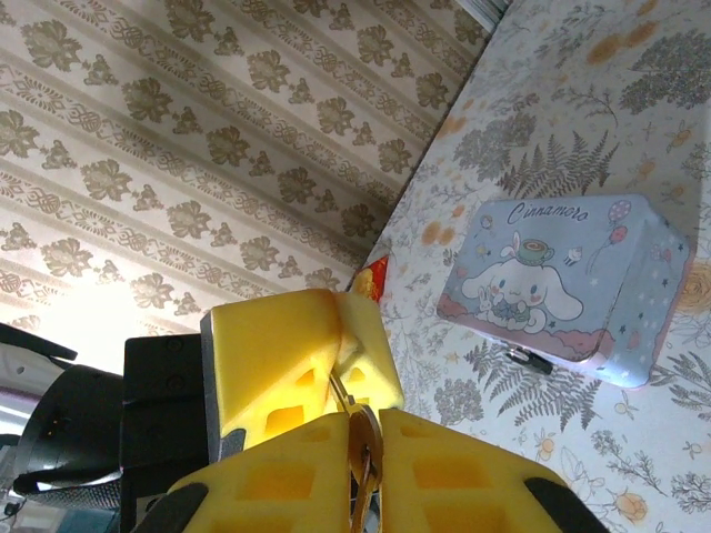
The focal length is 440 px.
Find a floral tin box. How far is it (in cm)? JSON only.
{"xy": [569, 280], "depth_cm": 31.9}
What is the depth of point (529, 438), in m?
0.37
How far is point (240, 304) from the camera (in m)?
0.11
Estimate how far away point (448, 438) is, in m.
0.07
